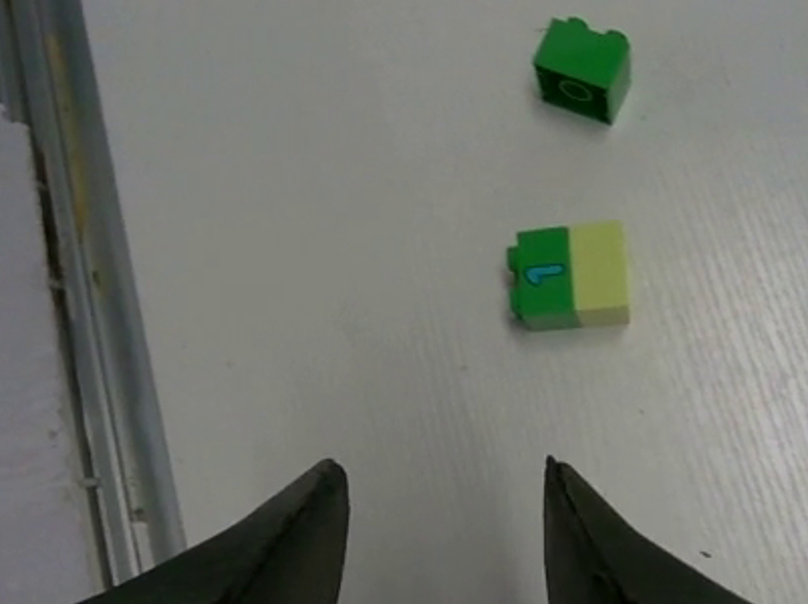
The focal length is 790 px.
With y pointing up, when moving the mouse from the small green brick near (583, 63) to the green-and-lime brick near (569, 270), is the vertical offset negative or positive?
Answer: Negative
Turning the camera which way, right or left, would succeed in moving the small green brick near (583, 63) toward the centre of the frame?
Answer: Right
